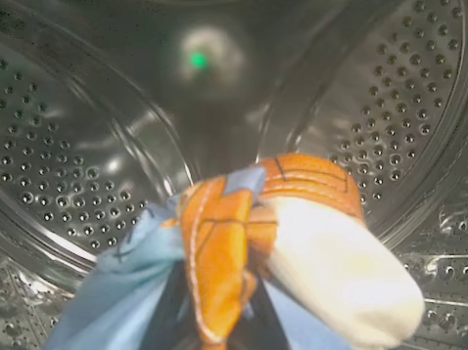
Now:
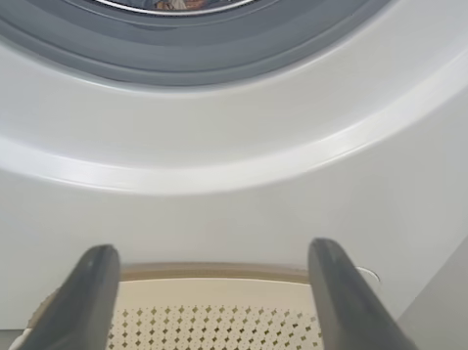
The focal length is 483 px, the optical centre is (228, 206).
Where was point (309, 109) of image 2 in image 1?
out of view
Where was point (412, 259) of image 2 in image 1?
out of view
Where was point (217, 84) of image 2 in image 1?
out of view
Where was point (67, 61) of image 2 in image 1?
out of view
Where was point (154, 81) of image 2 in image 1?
out of view
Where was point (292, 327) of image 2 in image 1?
out of view
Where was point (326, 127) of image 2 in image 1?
out of view
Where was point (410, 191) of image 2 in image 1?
out of view
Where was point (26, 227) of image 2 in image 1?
out of view
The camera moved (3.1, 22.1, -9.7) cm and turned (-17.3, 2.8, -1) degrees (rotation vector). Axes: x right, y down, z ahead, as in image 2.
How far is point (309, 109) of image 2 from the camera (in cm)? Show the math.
Same point in image 1: out of view, so can't triangulate
Depth ~ 33.8 cm
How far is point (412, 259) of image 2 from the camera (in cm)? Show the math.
Same point in image 1: out of view, so can't triangulate
Depth ~ 46.1 cm
